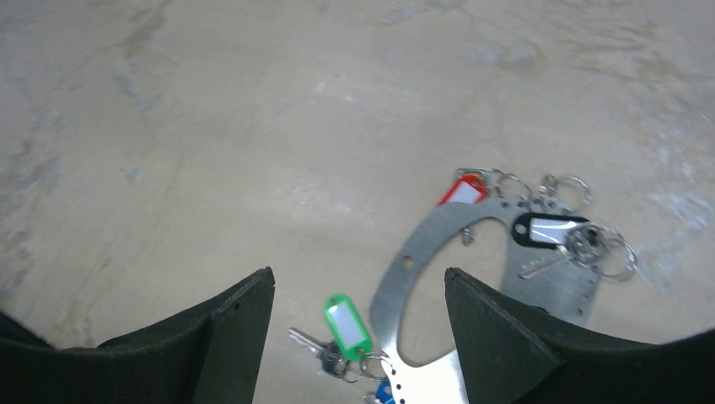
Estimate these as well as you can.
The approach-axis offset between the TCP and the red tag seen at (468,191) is 9.5 cm.
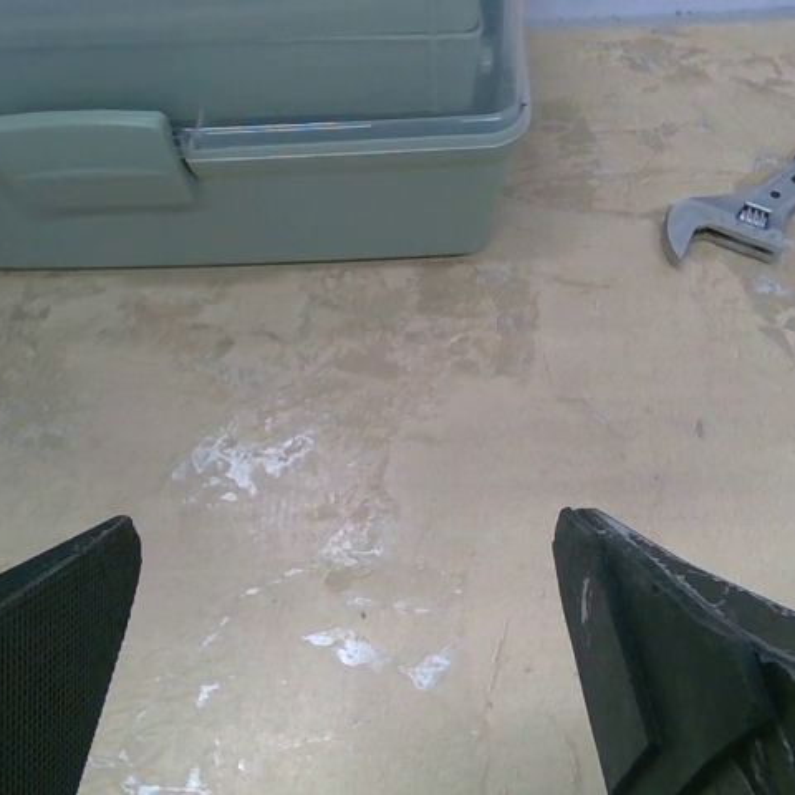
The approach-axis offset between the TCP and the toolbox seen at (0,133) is 22.8 cm.
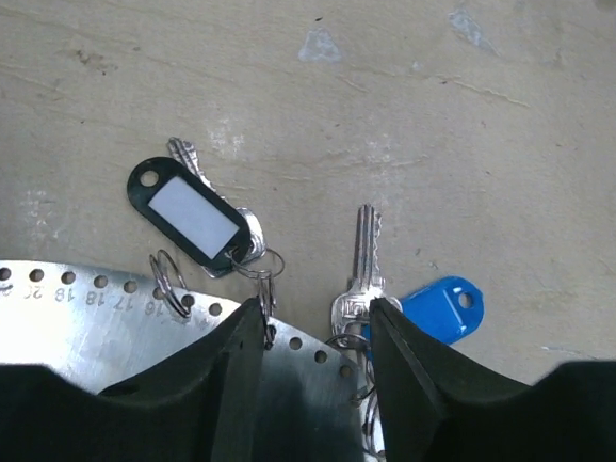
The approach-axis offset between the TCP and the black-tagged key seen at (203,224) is 2.3 cm.
